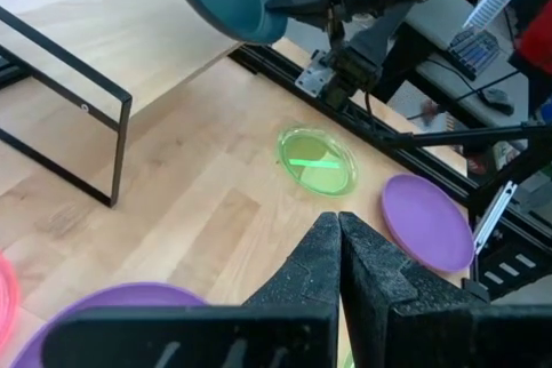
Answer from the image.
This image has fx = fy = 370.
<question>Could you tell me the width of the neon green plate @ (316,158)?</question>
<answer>It's about 6 in across.</answer>
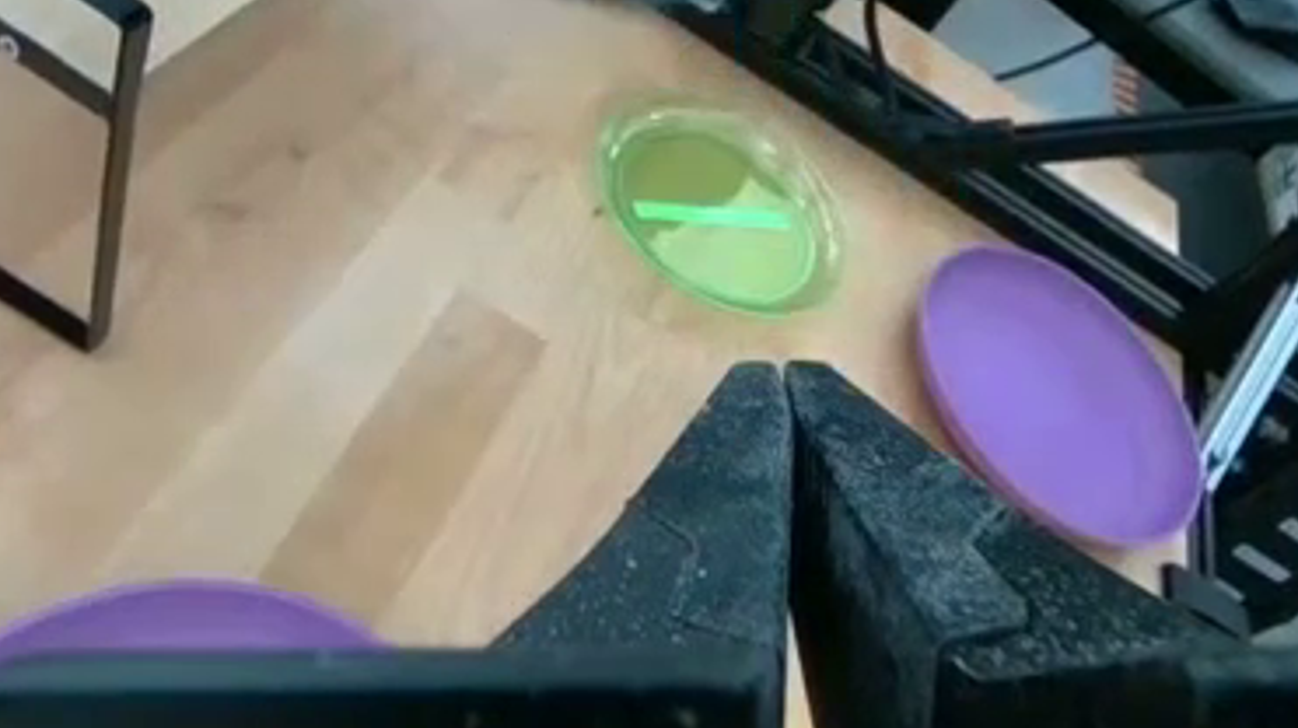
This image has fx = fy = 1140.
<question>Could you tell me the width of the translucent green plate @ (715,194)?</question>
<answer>It's about 6 in across.</answer>
